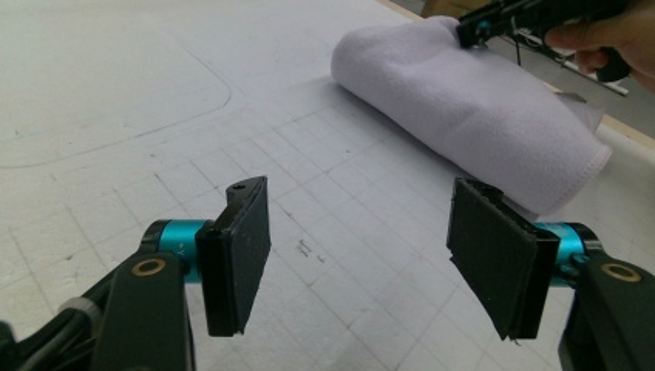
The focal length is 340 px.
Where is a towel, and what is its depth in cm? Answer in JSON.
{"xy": [478, 108], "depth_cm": 21.0}
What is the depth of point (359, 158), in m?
0.220
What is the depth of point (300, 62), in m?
0.294
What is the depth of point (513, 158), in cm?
19.9
